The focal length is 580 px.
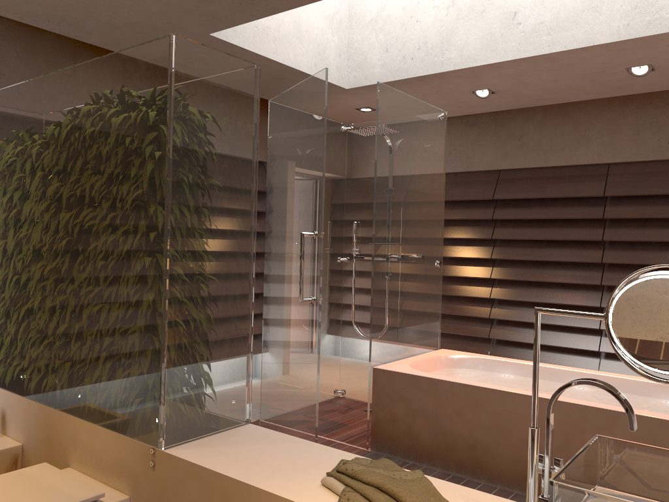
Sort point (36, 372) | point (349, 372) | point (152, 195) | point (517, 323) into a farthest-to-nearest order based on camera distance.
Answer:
1. point (517, 323)
2. point (349, 372)
3. point (36, 372)
4. point (152, 195)

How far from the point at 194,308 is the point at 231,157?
19.3 inches

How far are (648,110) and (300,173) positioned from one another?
317 cm

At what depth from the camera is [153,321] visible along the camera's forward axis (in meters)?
1.70

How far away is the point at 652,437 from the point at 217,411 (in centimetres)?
194

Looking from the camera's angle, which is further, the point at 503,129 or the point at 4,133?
the point at 503,129

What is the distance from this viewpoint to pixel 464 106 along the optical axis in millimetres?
5203

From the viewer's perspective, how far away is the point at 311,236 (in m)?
3.32

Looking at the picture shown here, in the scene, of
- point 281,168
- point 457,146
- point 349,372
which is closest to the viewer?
point 281,168

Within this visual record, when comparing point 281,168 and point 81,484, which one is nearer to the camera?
point 81,484

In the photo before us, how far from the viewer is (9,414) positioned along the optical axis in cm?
226

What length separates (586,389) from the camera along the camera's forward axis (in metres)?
3.39

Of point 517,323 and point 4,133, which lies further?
point 517,323

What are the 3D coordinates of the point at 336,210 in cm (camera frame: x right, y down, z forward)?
(2, -32, 461)

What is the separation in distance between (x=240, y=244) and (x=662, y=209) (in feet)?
13.4

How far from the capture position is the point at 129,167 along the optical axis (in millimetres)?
1785

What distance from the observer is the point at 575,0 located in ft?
12.0

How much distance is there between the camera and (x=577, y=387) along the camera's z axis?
343 cm

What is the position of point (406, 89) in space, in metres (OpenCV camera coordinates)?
(0.58, -1.31, 4.68)

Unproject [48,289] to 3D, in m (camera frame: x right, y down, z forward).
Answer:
(-1.02, 0.14, 2.08)

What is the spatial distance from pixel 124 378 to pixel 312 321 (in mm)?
1589

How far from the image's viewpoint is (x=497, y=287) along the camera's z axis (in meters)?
5.54

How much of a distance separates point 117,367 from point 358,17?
3733 millimetres
